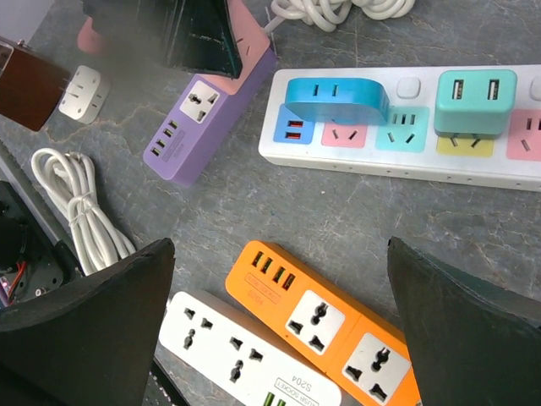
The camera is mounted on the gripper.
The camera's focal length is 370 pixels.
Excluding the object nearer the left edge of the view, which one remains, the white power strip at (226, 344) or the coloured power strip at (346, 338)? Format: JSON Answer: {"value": "the coloured power strip"}
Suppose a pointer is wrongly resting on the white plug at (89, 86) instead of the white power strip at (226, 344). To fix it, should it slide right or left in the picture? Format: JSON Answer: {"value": "right"}
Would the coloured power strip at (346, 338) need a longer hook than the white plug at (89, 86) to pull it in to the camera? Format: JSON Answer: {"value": "no"}
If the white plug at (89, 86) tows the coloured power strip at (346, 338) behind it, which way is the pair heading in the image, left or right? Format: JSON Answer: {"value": "left"}
